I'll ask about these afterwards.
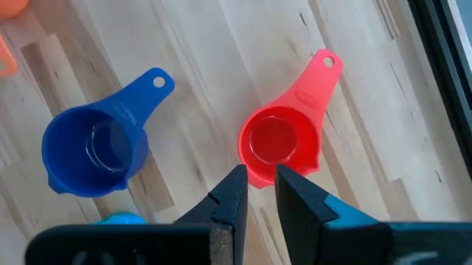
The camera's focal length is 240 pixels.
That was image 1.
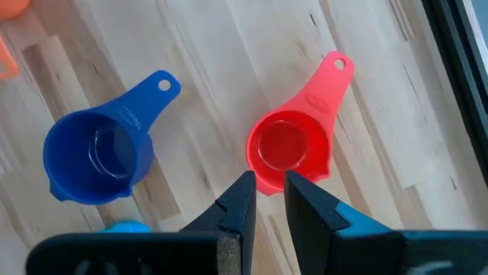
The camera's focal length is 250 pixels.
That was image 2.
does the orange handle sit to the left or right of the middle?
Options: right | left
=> left
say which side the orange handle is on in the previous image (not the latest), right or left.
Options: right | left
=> left
